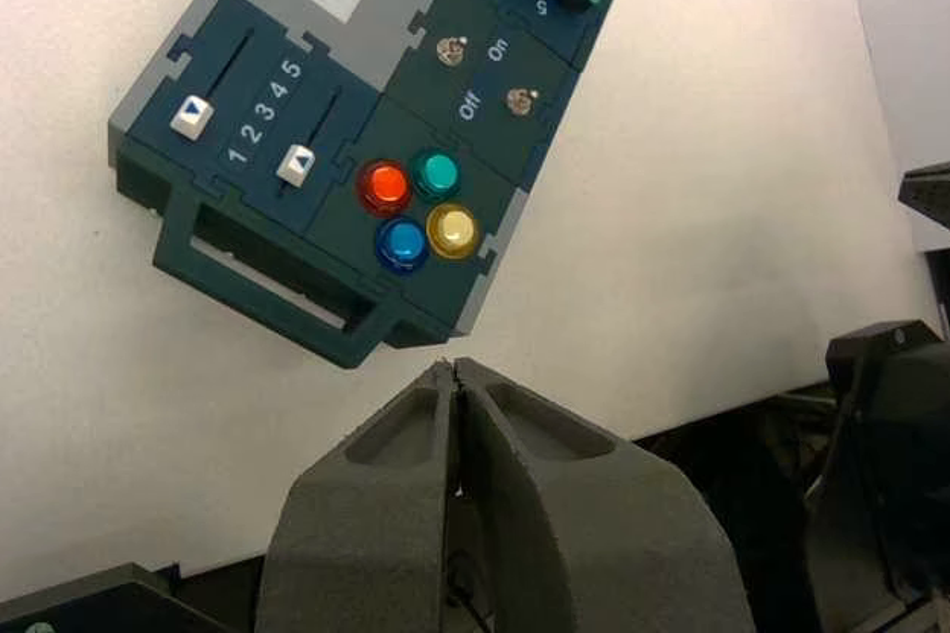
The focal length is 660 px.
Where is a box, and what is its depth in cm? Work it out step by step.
Pixel: (361, 131)
Endpoints: (182, 13), (541, 168)
Apparent span = sqrt((541 - 182)^2 + (168 - 13)^2) = 391 px
Real span: about 22.9 cm
Depth = focal length * real span / apparent span = 660 * 22.9 / 391 = 38.7 cm
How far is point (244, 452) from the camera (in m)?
0.411
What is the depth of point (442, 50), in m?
0.407
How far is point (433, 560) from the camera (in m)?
0.071
